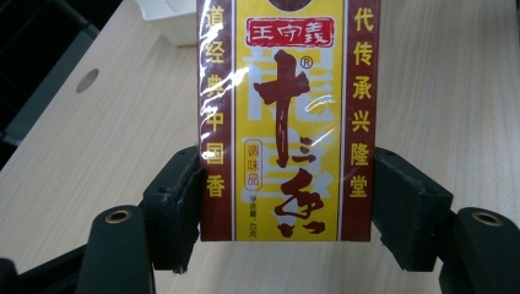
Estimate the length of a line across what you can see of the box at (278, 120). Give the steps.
True size ≈ 5.6 cm
Endpoints: (199, 120), (374, 120)
Size in pixels = 374 - 199 = 175 px
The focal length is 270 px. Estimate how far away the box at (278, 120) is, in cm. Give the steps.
Depth = focal length * true size / size in pixels = 270 * 5.6 / 175 = 8.6 cm
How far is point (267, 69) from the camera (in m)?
0.081
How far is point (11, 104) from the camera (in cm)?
99.2
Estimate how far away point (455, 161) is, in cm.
14.7
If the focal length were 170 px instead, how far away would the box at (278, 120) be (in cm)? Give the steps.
Depth = focal length * true size / size in pixels = 170 * 5.6 / 175 = 5.4 cm
